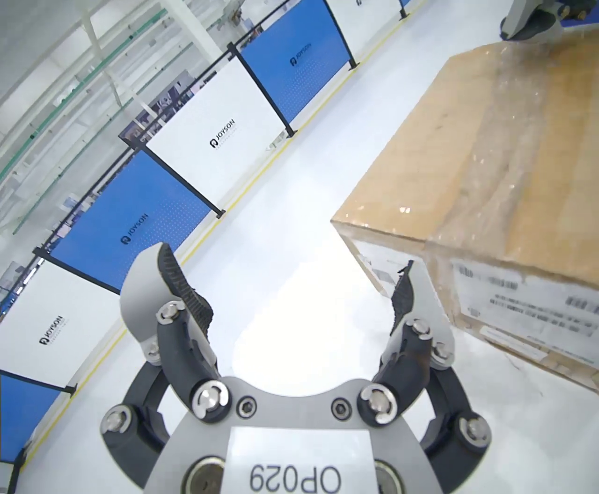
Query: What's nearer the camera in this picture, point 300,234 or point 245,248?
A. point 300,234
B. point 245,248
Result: A
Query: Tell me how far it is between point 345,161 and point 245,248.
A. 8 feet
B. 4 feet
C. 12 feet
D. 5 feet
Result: B
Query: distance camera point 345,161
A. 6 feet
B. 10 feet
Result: A
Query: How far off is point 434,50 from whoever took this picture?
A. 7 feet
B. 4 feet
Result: A
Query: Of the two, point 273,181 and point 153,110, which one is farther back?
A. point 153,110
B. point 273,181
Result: A
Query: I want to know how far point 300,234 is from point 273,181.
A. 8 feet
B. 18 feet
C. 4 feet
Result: C
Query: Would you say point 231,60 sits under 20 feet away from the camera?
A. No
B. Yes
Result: B
